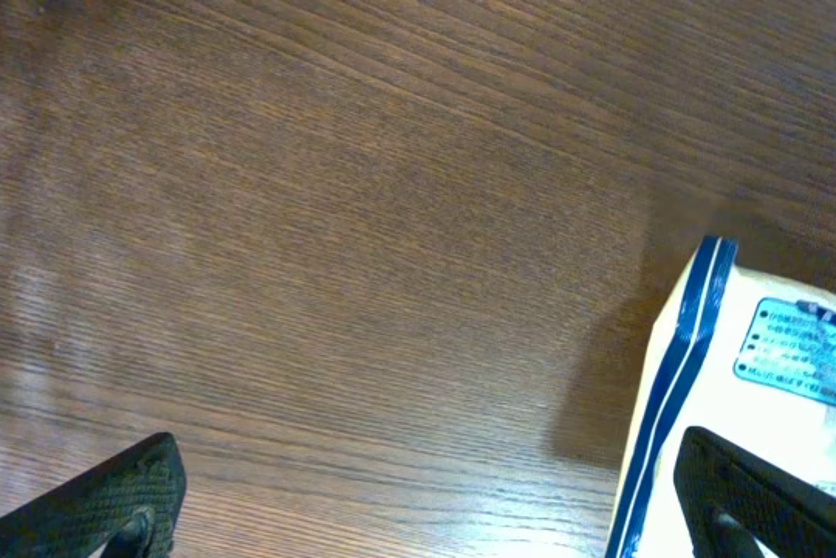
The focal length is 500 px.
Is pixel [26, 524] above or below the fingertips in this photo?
below
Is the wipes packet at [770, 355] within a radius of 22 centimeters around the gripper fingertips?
yes
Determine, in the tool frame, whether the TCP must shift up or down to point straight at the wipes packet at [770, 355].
down
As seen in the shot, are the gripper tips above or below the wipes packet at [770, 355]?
below
